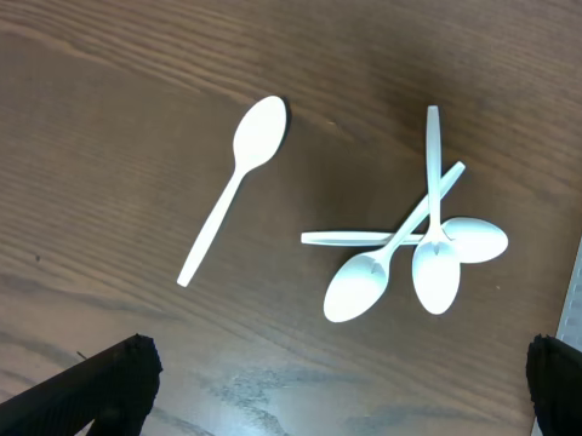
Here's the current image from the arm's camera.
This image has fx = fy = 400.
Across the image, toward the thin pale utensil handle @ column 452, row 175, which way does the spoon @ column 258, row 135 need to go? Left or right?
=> Right.
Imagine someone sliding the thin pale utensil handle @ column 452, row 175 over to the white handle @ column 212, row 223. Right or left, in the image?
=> Left.
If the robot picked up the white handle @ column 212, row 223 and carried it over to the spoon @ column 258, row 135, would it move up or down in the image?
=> Up.
